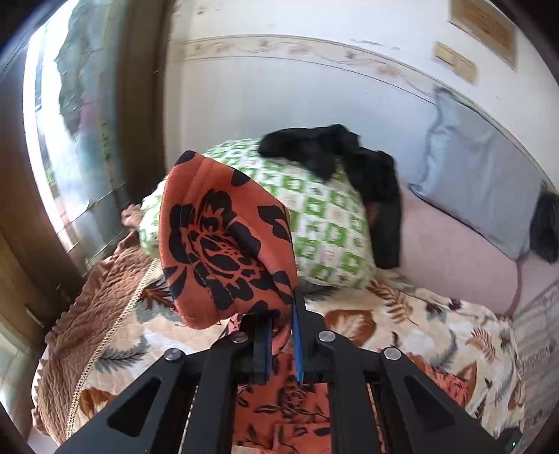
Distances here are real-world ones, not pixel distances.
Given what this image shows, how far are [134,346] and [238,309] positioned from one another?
36.1 cm

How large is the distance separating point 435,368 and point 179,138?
4.138ft

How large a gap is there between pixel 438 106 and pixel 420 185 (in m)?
0.271

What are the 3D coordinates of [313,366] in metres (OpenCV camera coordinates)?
(0.012, 0.044, 0.065)

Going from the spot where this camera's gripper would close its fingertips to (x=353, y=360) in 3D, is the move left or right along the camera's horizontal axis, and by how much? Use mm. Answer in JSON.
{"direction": "right", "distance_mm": 25}

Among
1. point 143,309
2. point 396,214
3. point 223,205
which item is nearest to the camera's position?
point 223,205

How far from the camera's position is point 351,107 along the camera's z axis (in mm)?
571

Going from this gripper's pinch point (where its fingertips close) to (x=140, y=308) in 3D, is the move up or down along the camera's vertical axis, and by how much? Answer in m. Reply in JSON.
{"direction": "down", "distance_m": 0.102}

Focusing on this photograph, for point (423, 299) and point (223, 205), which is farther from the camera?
point (423, 299)

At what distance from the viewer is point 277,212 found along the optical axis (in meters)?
0.111

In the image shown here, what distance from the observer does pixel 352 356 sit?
0.063 metres

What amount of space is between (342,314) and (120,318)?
18.01 inches

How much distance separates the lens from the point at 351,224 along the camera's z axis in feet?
1.329

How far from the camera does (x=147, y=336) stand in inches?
12.38

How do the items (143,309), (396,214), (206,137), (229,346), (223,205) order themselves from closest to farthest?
(229,346) < (223,205) < (143,309) < (396,214) < (206,137)

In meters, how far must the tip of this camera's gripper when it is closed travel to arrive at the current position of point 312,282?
0.308

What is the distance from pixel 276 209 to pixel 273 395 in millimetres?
299

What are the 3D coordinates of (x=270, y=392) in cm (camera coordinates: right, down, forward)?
(-1.3, 23.5, 27.1)

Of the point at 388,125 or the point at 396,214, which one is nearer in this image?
the point at 396,214

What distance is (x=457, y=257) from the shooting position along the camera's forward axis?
45.8cm

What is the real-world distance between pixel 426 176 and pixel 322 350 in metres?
0.652

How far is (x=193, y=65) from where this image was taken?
616 millimetres

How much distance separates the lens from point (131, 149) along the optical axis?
2.138 ft

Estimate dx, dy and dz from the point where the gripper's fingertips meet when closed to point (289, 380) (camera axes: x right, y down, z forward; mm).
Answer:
(18, 192, 163)

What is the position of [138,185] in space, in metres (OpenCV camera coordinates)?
(-0.609, -0.236, 0.767)

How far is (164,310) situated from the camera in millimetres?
363

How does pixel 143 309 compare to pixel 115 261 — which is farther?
pixel 115 261
